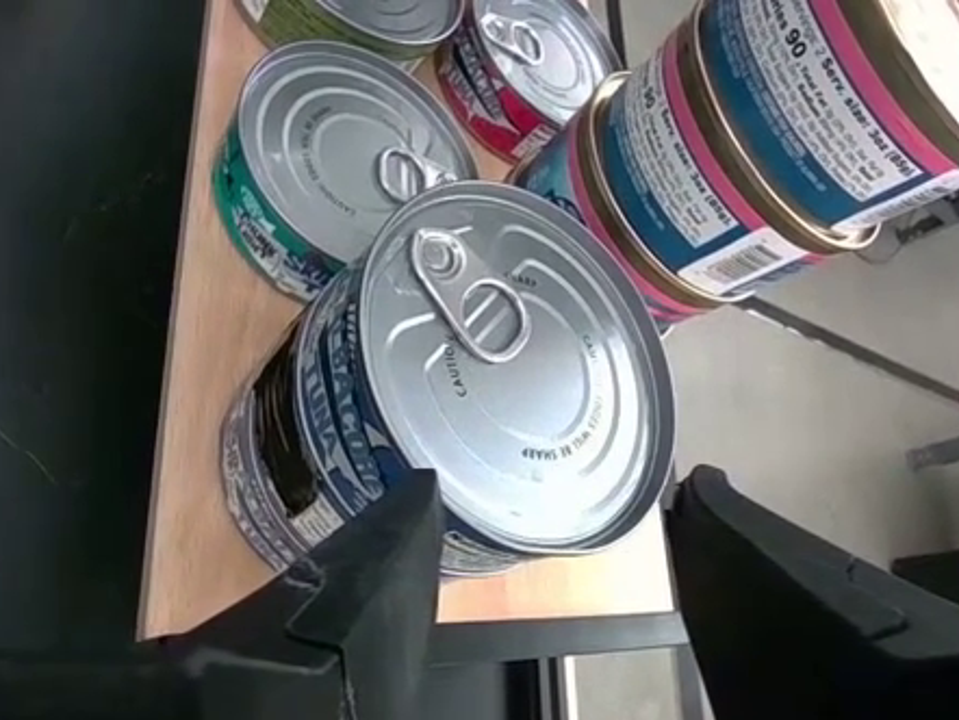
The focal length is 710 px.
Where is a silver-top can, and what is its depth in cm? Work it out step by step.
Position in the image: (513, 354)
Edge pixels: (405, 209), (626, 531)
Size in pixels = √((626 − 405)² + (531 − 209)²) = 391 px
True size ≈ 8.4 cm
Depth = focal length × true size / size in pixels = 710 × 8.4 / 391 = 15.3 cm
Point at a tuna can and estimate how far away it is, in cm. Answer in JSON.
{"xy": [343, 139], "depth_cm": 22.6}
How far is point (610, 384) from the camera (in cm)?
16.9
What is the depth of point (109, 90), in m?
0.371
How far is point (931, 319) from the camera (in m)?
3.172
